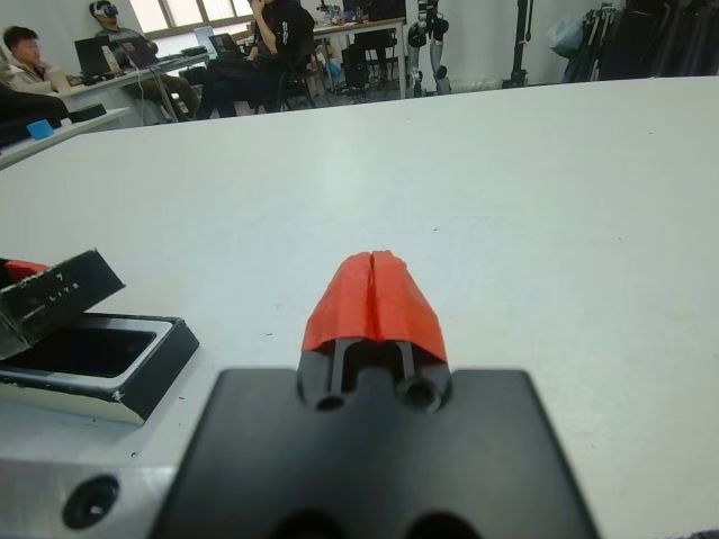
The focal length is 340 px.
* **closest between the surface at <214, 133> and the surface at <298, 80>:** surface at <214, 133>
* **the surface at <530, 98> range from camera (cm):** 49.3
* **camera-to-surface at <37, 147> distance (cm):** 80.5
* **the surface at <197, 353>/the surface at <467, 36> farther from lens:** surface at <467, 36>
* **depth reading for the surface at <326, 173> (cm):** 36.9
